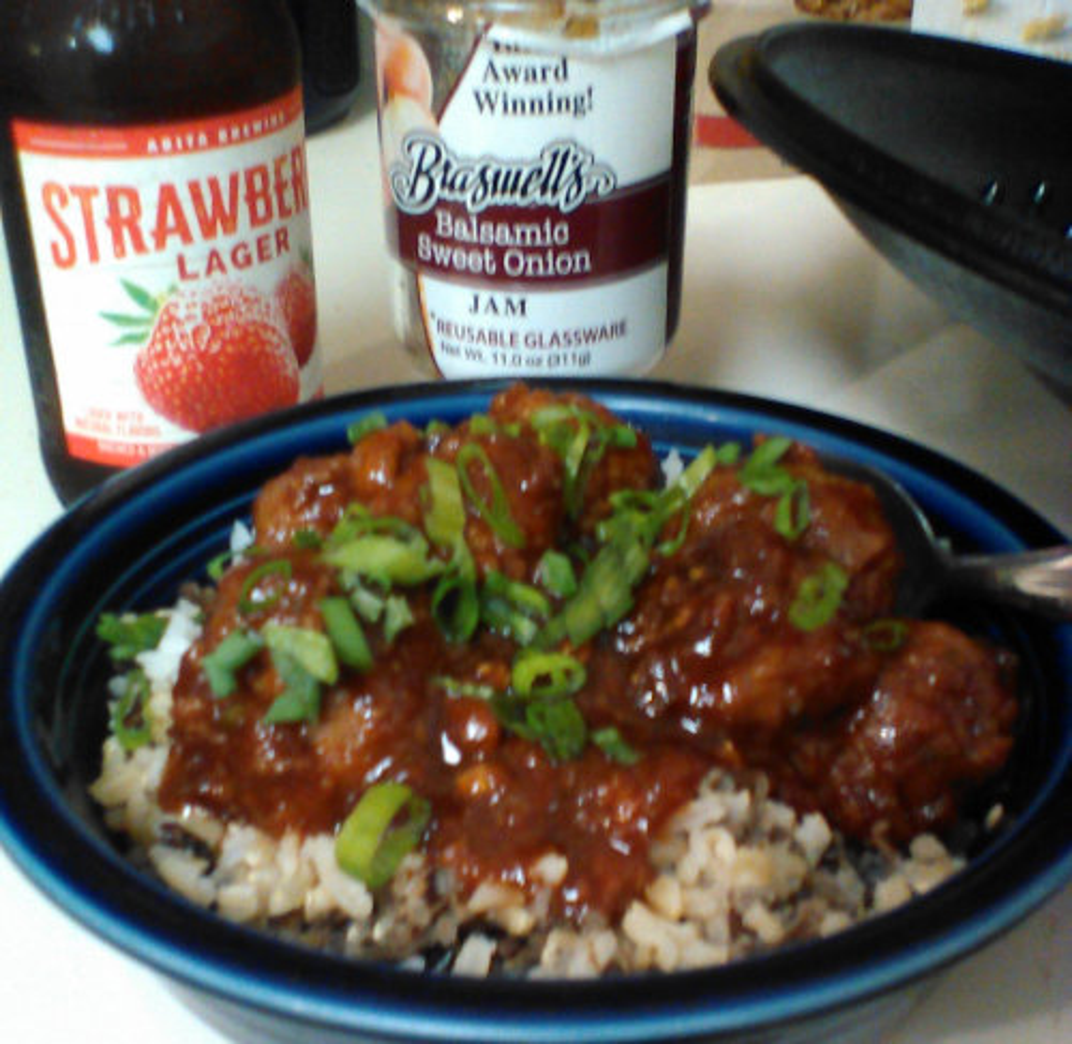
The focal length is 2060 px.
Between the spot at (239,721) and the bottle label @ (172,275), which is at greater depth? bottle label @ (172,275)
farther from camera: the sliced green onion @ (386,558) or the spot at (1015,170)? spot at (1015,170)
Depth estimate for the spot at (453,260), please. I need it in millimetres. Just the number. 466
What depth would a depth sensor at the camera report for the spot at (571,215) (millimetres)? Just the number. 455
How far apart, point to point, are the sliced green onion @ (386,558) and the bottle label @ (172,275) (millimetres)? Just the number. 101
